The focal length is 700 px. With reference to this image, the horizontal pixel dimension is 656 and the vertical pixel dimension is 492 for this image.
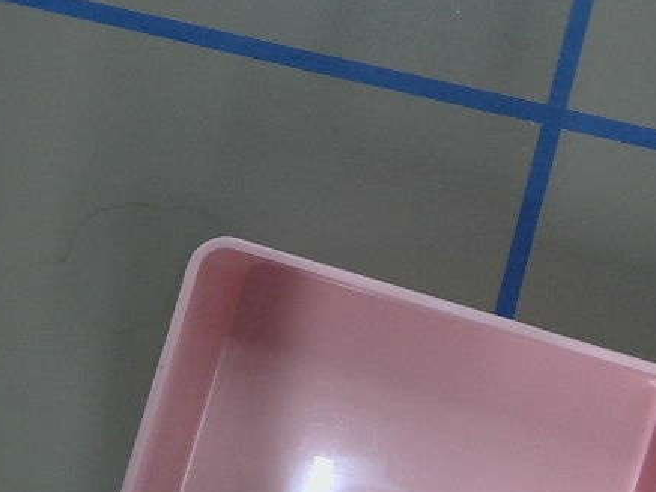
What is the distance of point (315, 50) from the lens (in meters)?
0.36

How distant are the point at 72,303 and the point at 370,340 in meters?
0.16

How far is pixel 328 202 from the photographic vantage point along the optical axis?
14.32 inches

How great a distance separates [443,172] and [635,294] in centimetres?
11.6

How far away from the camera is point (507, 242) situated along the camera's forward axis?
0.36 meters

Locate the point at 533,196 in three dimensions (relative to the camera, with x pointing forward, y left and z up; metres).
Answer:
(0.363, -0.105, 0.026)

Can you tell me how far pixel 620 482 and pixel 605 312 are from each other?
8.7 centimetres

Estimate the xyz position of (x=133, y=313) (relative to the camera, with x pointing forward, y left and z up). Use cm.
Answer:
(36.6, 10.4, -3.6)

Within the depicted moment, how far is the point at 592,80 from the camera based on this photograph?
1.186 ft

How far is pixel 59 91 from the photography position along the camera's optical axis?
14.36 inches

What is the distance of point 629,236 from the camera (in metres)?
0.36

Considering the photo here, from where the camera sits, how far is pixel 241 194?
0.36 meters

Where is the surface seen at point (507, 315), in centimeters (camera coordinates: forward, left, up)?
(36.3, -9.2, -3.6)

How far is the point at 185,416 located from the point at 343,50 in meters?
0.20

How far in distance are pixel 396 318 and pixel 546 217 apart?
9.3 cm

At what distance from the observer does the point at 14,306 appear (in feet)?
1.20

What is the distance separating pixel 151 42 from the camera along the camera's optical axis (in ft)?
1.19

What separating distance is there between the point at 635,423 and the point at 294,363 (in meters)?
0.18
